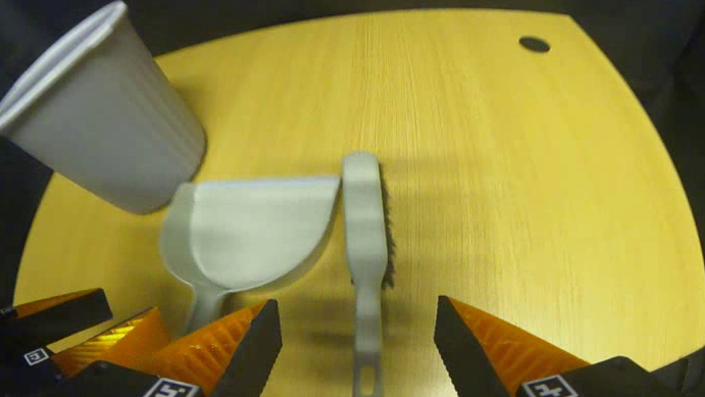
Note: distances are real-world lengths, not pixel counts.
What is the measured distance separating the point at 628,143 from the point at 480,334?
1.148ft

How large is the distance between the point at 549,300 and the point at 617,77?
0.384 m

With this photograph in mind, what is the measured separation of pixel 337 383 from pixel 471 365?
171 millimetres

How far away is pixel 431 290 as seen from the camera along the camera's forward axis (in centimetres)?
25.8

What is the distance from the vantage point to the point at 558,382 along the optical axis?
0.068m

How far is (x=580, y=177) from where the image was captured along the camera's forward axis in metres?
0.279

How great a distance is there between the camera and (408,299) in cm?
25.6

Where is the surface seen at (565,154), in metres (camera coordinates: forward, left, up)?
(0.295, -0.230, 0.051)

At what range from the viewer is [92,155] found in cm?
22.6

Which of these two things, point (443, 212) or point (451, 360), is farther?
point (443, 212)

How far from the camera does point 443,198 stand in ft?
0.977

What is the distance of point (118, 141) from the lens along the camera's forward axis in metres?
0.238

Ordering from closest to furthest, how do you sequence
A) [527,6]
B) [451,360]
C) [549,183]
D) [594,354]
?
1. [451,360]
2. [594,354]
3. [549,183]
4. [527,6]

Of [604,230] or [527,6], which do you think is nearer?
[604,230]

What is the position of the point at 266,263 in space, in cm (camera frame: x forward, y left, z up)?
(28.3, 7.7, -6.7)

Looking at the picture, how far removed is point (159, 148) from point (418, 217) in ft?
0.875

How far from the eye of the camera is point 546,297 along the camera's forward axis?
0.233 m
